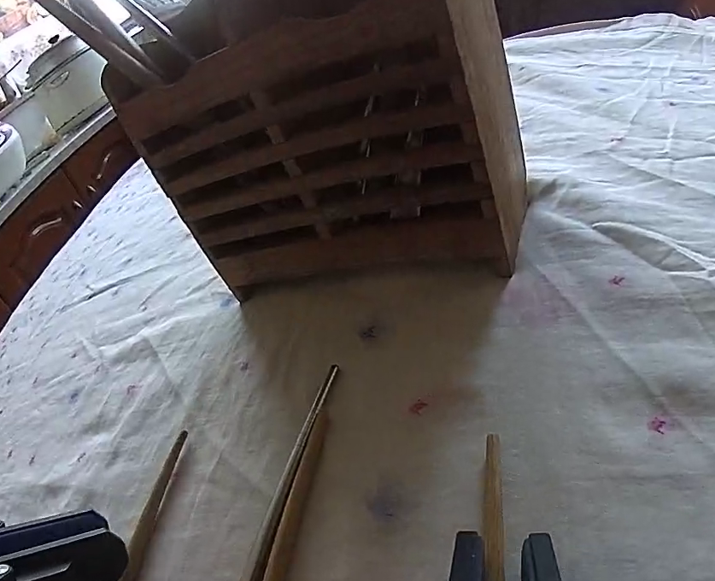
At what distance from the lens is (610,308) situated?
0.548ft

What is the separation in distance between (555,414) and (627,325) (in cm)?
4.3

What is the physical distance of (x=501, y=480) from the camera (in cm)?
13.5

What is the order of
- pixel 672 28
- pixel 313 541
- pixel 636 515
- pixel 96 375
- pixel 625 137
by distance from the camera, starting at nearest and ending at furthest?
pixel 636 515, pixel 313 541, pixel 625 137, pixel 96 375, pixel 672 28

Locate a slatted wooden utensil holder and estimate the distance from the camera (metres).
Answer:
[343, 168], 0.194 metres

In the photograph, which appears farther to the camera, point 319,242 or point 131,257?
point 131,257

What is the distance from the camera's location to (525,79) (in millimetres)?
365

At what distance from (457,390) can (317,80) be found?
0.117 m

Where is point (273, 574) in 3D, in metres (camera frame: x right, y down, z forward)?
(-0.029, 0.081, 0.139)

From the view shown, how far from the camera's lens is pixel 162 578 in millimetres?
158

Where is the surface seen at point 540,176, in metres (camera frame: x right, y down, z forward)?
(0.086, -0.058, 0.244)

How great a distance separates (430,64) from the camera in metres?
0.156

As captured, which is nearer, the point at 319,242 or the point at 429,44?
the point at 429,44

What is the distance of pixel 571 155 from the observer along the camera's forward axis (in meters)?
0.255

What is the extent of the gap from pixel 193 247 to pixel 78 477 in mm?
174

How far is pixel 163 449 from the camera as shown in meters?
0.208

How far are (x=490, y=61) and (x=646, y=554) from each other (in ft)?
0.571

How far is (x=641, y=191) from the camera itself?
211 mm
